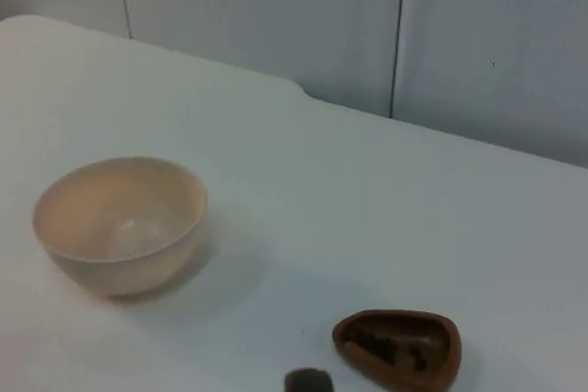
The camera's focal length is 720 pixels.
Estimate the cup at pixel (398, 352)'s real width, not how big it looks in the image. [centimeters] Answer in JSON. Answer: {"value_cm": 6.3}
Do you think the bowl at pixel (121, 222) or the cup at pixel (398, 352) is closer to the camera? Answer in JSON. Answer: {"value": "cup"}
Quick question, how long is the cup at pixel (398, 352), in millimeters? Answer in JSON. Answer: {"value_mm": 94}
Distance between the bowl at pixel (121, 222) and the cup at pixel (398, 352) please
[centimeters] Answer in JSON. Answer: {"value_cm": 28.1}
